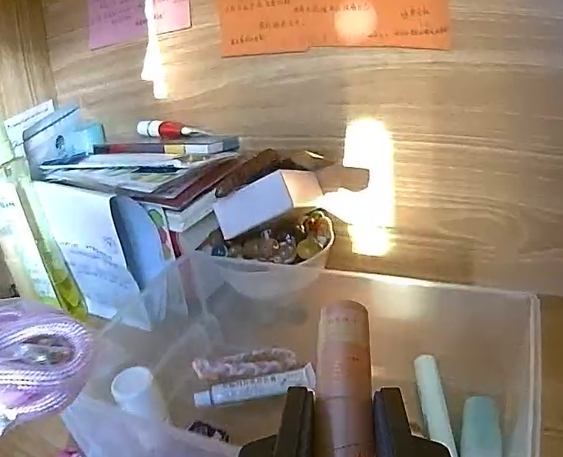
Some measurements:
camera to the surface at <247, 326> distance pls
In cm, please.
It's roughly 38.0 centimetres from the lens.
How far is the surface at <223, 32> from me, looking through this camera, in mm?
Roughly 418 millimetres.
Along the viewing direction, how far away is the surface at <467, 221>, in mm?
Somewhere near 385 millimetres.
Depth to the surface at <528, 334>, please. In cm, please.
The camera is 24.1 centimetres from the surface at <528, 334>.
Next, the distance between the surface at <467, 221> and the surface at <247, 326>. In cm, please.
That's roughly 20.5 centimetres.
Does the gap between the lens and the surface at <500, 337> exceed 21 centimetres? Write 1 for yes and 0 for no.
1
